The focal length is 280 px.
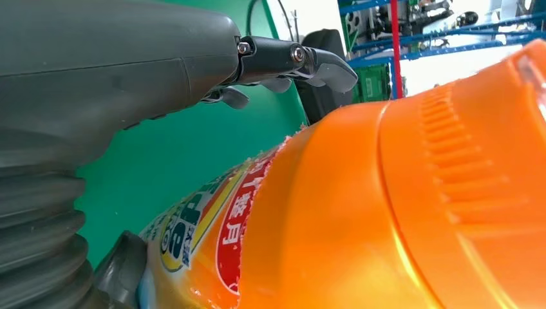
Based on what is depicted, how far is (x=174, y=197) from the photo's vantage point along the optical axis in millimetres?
395

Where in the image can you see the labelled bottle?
[360, 213]
